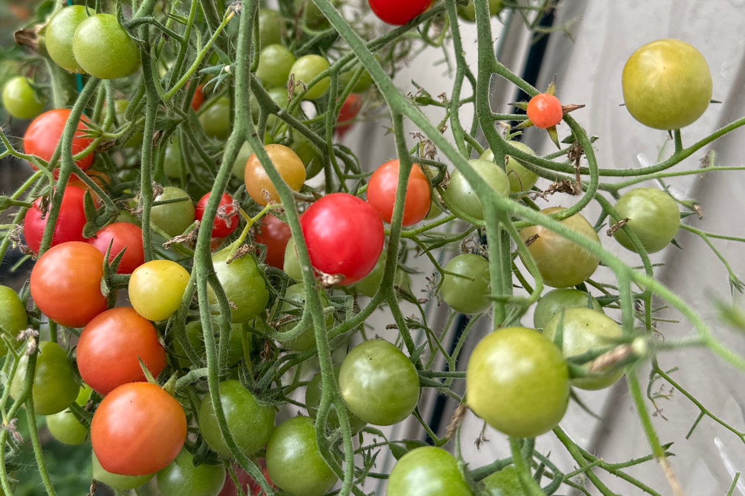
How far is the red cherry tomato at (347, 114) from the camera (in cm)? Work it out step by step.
Endpoints: (357, 93), (338, 135)
Actual size ≈ 3.3 cm
Apparent size = √((357 − 338)² + (135 − 93)²) = 46 px
Focal length ≈ 720 px
Distance from the camera = focal length × actual size / apparent size = 720 × 3.3 / 46 = 51.7 cm
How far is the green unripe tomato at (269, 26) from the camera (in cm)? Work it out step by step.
Endpoints: (268, 8), (270, 44)
Actual size ≈ 2.7 cm
Apparent size = √((270 − 268)² + (44 − 8)²) = 36 px
Distance from the camera = focal length × actual size / apparent size = 720 × 2.7 / 36 = 54.0 cm
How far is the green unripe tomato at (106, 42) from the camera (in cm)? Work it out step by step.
Endpoints: (72, 48), (139, 48)
Actual size ≈ 2.9 cm
Apparent size = 139 − 72 = 67 px
Distance from the camera = focal length × actual size / apparent size = 720 × 2.9 / 67 = 31.2 cm
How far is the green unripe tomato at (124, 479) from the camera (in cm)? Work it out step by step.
Endpoints: (91, 454), (153, 476)
Actual size ≈ 3.2 cm
Apparent size = √((153 − 91)² + (476 − 454)²) = 66 px
Distance from the camera = focal length × actual size / apparent size = 720 × 3.2 / 66 = 34.9 cm
